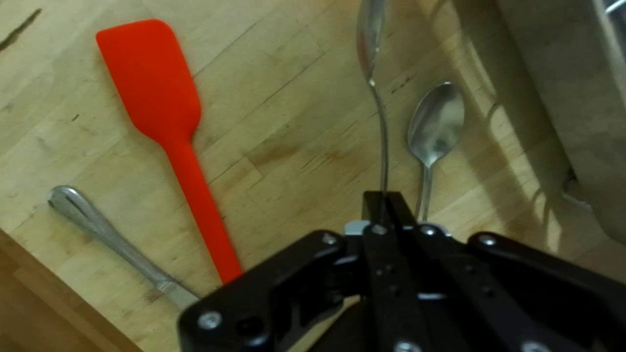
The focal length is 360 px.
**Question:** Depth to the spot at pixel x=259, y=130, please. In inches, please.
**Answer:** 11.2 in

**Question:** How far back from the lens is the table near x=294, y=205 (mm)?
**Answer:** 303 mm

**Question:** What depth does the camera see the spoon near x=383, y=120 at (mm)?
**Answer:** 283 mm

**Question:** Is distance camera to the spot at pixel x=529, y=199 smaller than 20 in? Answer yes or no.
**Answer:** yes

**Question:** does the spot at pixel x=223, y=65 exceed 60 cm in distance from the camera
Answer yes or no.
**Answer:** no

